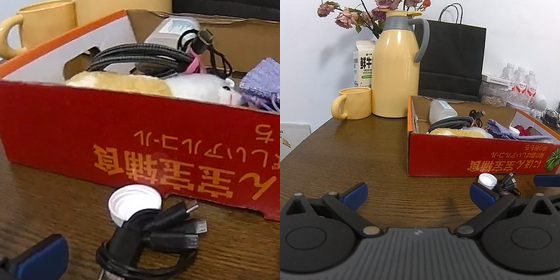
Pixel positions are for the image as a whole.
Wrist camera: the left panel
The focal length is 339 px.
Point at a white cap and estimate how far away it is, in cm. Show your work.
Pixel: (134, 203)
Opposite edges: (109, 212), (157, 190)
Size in pixels = √((157 − 109)² + (212 − 190)²) = 53 px
Real size ≈ 3.0 cm
Distance = focal length × real size / size in pixels = 339 × 3.0 / 53 = 19.2 cm
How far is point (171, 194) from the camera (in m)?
0.202
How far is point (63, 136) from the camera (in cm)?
20.0
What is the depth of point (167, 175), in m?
0.192
